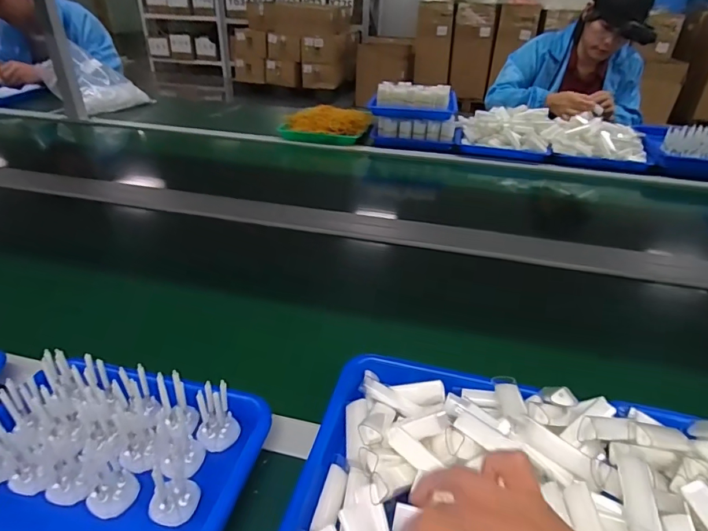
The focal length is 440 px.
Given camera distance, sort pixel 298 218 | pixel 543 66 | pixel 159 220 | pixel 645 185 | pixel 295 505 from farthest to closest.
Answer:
1. pixel 298 218
2. pixel 159 220
3. pixel 543 66
4. pixel 645 185
5. pixel 295 505

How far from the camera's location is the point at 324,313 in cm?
290.3

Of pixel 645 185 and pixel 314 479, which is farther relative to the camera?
pixel 645 185

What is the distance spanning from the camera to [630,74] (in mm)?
1434

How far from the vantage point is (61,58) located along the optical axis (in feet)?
4.17

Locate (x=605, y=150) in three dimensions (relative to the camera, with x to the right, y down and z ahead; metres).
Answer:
(0.619, -0.283, 1.085)

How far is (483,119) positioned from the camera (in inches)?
47.64

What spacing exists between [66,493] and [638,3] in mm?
1640

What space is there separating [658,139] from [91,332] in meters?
2.05

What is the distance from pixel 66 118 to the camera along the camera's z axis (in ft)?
4.64

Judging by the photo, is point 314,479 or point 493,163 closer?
point 314,479

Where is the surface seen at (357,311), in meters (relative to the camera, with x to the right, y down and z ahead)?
(0.025, 0.304, 2.916)

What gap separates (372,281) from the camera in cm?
292.8

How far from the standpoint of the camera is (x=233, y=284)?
2.42 metres

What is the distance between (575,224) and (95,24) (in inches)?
79.37

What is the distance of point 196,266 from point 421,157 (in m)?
1.51

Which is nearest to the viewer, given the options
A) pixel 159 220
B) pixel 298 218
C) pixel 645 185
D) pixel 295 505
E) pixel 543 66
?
pixel 295 505

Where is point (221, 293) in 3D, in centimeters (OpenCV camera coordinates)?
(-71.8, 15.2, 238.4)

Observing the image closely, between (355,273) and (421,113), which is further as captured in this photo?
(355,273)

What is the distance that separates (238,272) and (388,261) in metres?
0.99

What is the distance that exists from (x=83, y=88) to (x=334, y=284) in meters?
1.80

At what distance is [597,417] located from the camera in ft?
1.22

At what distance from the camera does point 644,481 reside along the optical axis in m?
0.32
